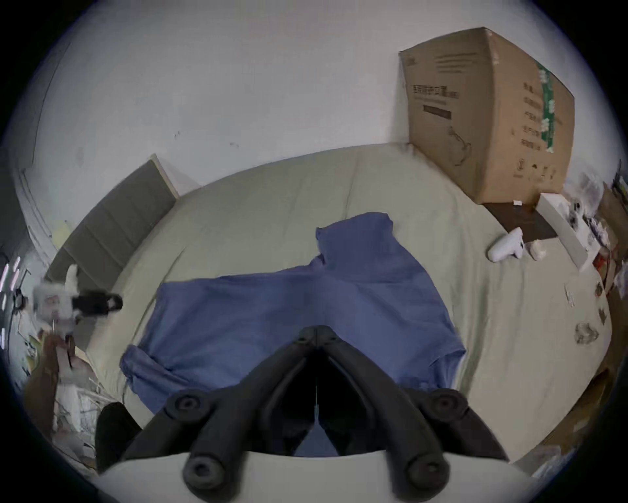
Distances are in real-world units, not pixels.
1. Report the point-to-point distance between pixel (205,232) and pixel (404,236).
23.4 inches
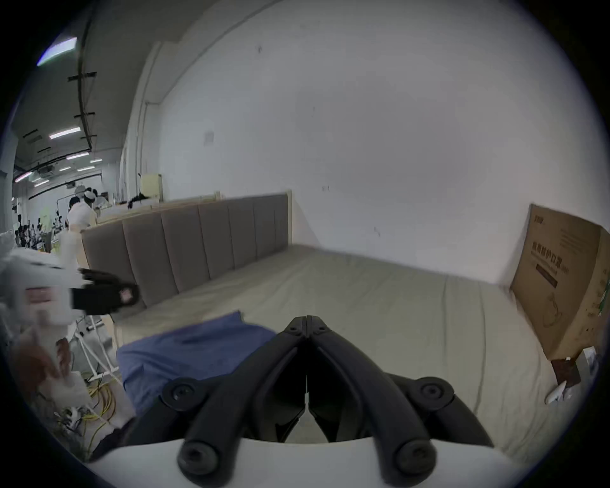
2. Report the point-to-point distance between pixel (178,122) and pixel (408,280).
139.5 inches
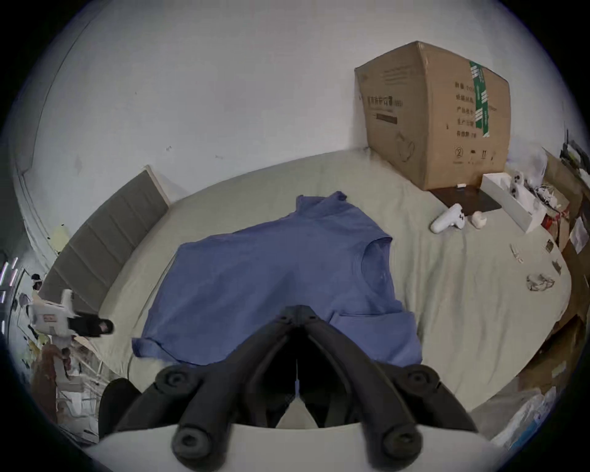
3. Report the point-to-point distance between pixel (324,224) and pixel (324,304).
9.0 inches
